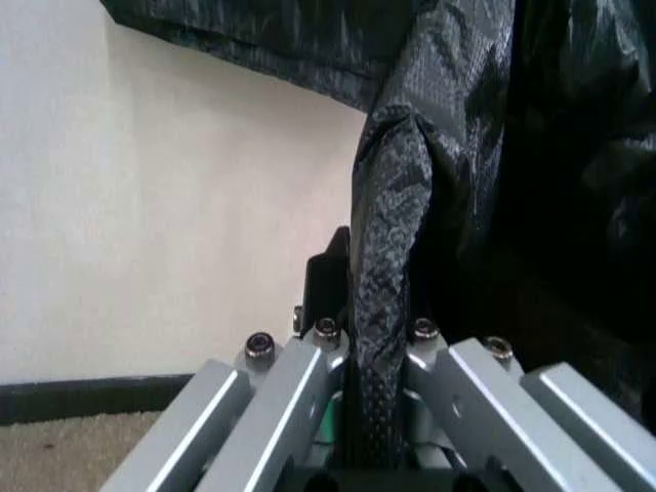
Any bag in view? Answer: yep
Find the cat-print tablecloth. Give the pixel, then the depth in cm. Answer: There isn't a cat-print tablecloth in this view.
